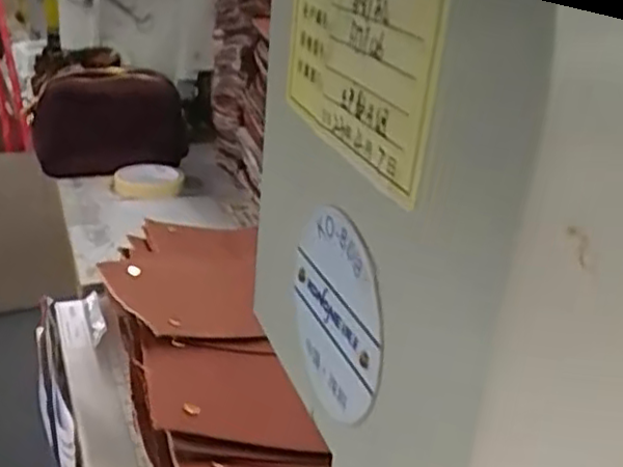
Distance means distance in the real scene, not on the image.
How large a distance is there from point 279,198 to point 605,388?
0.310 feet

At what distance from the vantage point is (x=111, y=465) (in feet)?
1.579

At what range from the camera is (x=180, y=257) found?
60.5cm

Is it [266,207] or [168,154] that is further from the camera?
[168,154]

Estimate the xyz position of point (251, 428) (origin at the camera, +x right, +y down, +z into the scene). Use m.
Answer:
(-0.036, 0.118, 0.433)

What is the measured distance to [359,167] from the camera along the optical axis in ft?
0.513

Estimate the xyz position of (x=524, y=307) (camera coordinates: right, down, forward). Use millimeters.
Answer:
(41, 14, 141)

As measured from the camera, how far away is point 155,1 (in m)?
1.026

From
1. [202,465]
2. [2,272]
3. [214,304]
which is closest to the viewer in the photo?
[202,465]

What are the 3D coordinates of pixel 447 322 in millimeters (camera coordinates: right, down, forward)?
(30, 19, 158)

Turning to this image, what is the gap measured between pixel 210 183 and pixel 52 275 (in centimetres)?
75.9

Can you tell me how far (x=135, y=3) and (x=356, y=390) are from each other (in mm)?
963

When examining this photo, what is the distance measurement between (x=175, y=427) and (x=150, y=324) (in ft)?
0.290

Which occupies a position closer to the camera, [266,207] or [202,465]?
[266,207]

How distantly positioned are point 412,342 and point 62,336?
0.506 m

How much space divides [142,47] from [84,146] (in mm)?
194

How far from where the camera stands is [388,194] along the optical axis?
5.64 inches

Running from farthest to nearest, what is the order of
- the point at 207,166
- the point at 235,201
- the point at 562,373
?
the point at 207,166, the point at 235,201, the point at 562,373

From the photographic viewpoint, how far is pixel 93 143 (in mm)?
913

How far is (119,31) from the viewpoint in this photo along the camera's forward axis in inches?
40.27

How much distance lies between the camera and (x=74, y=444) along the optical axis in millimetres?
480

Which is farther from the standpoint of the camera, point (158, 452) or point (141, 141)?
point (141, 141)

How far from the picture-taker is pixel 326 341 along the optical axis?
0.585ft
